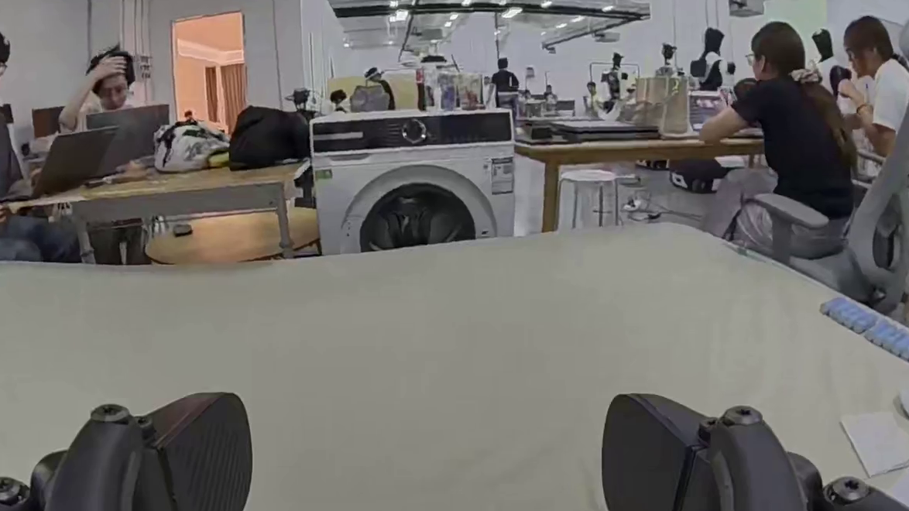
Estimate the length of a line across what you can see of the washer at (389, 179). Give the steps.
Actual size ~ 57.4 cm
Edge pixels: (315, 184), (513, 172)
Size in the image = sqrt((513 - 315)**2 + (184 - 172)**2) = 198 px
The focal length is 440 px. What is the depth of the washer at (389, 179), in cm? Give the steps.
Distance = focal length * actual size / size in the image = 440 * 57.4 / 198 = 127.6 cm
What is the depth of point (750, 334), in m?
0.483
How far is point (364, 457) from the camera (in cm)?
35.6
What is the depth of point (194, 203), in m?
1.081
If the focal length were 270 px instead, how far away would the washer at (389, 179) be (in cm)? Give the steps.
Distance = focal length * actual size / size in the image = 270 * 57.4 / 198 = 78.3 cm
